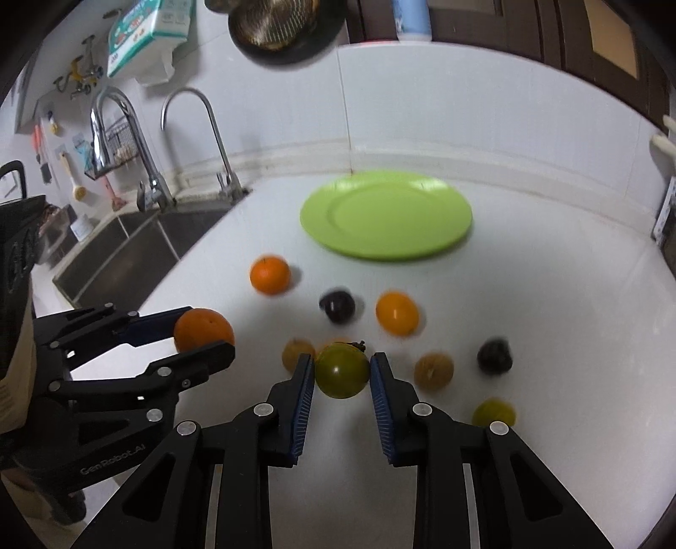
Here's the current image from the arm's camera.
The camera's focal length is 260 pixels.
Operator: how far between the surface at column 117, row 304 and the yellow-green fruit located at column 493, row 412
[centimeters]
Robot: That's roughly 74.6 centimeters.
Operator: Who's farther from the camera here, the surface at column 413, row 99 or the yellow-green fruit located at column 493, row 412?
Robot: The surface at column 413, row 99 is further.
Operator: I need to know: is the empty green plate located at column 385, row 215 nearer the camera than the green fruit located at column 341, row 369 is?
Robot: No
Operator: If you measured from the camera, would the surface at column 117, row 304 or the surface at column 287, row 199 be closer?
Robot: The surface at column 287, row 199 is the nearer one.
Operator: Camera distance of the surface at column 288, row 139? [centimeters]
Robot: 44.9 centimeters, roughly.
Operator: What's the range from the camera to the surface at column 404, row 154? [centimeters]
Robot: Its depth is about 39.7 centimeters.
